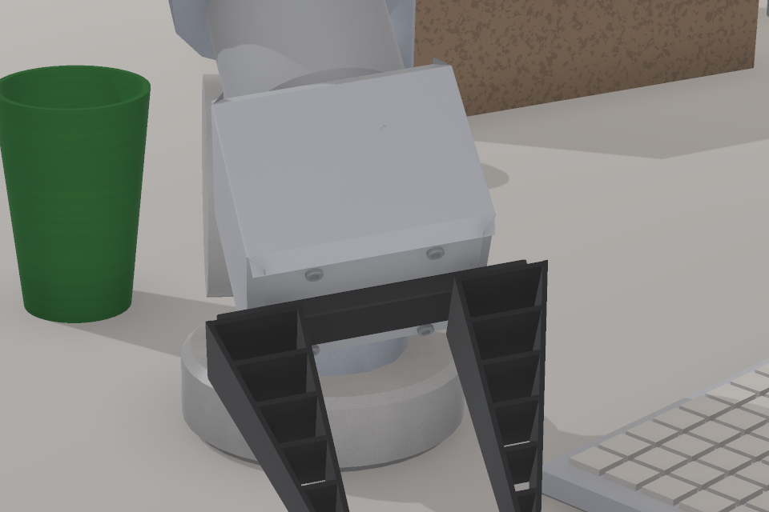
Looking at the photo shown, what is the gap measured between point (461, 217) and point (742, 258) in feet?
2.084

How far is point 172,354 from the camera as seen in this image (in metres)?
1.118

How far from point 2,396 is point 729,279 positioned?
15.31 inches

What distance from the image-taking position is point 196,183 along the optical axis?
1.352 metres

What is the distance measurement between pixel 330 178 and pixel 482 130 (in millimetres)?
816

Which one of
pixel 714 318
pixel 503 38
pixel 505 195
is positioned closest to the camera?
pixel 714 318

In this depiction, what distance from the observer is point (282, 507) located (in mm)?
970

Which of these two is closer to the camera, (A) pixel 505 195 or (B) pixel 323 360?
(B) pixel 323 360

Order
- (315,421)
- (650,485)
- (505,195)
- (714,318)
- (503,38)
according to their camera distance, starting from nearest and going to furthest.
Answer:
(315,421) → (650,485) → (714,318) → (505,195) → (503,38)

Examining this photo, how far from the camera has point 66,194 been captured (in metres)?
1.121

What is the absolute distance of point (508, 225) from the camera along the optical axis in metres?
1.296

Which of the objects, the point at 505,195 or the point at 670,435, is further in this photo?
the point at 505,195

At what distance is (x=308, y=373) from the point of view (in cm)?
64.3

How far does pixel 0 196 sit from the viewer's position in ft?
4.346

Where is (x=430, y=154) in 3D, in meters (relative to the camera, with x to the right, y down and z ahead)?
(0.013, -0.028, 0.653)

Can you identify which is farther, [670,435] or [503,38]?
[503,38]

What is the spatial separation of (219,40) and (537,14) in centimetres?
81.1

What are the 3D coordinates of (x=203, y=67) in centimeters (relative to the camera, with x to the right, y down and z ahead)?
(-12.2, -12.6, 157.5)

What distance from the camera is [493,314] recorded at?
64.4cm

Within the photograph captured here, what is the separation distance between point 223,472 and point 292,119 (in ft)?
1.213

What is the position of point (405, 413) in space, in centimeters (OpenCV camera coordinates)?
(0.9, 6.7, 100.0)

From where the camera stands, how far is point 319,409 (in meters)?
0.632

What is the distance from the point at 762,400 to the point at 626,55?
535 millimetres
